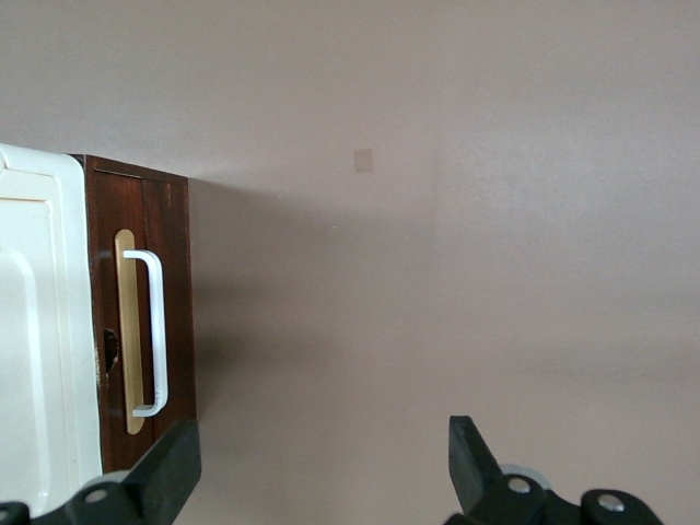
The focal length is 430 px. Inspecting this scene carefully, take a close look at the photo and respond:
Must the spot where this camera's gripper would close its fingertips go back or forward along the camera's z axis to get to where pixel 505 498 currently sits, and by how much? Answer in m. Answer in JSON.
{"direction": "back", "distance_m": 0.063}

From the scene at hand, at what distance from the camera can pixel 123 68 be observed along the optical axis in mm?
536

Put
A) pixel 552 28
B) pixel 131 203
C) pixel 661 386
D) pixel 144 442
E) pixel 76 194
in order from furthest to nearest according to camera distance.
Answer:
pixel 661 386 > pixel 552 28 > pixel 144 442 > pixel 131 203 > pixel 76 194

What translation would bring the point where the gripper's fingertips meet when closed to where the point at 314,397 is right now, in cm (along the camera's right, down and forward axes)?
(-4.2, 12.7, 42.6)

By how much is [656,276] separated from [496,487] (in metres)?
0.573

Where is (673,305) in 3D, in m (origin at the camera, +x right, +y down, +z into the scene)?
(0.422, 0.049, 0.556)

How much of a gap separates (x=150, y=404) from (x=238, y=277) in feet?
0.619

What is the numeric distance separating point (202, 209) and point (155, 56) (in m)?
0.199

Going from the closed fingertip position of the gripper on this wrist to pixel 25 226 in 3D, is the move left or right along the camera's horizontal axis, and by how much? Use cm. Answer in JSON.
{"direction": "left", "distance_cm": 21.8}

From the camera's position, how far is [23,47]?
0.536m

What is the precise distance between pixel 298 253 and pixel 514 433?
1.278 feet

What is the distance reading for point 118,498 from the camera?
0.100 meters

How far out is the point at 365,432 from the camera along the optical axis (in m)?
0.594

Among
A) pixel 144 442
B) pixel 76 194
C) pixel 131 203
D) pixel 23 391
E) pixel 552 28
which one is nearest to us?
pixel 23 391

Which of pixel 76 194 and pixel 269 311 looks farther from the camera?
pixel 269 311

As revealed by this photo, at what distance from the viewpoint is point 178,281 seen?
20.88 inches

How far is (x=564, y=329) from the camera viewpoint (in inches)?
22.23

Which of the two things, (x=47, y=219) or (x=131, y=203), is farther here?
(x=131, y=203)

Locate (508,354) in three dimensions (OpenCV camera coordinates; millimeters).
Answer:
(209, 117, 572)

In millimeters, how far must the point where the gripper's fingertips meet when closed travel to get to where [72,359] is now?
282

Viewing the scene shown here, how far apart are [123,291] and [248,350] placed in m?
0.213

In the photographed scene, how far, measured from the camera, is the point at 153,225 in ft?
1.535

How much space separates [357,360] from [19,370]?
0.376 meters

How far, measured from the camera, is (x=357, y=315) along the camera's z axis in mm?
571

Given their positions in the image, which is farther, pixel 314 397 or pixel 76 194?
pixel 314 397

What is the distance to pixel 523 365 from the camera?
22.58 inches

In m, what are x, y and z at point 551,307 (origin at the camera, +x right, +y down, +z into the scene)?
(0.264, 0.052, 0.561)
